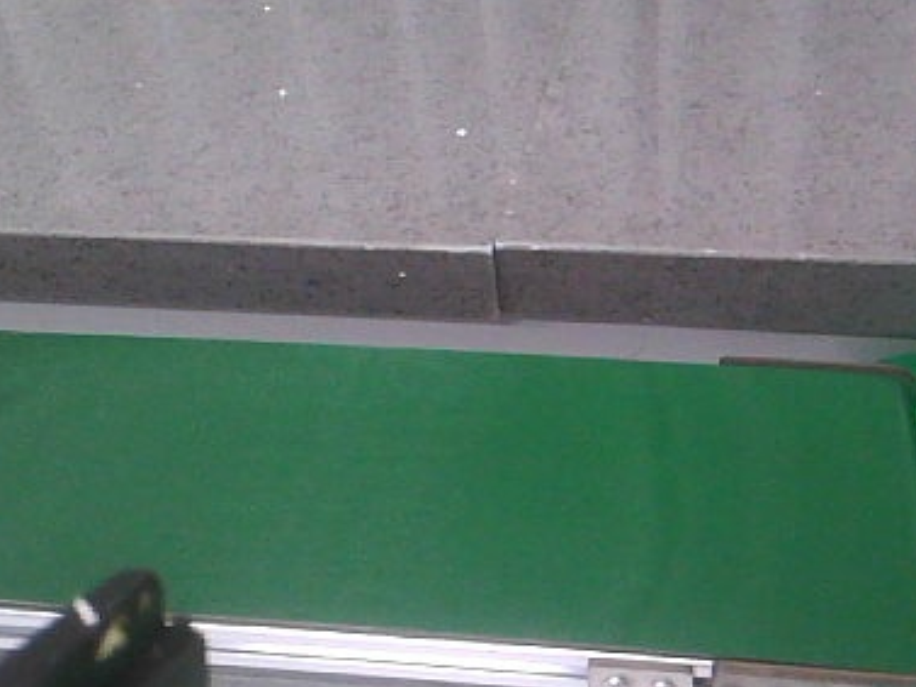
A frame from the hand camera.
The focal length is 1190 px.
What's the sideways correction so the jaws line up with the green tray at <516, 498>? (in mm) Probably 19 millimeters to the left.
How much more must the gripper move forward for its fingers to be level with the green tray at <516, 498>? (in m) 0.285 meters in the pointing direction.
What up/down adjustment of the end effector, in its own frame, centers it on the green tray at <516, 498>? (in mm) Shift 143 millimeters down.
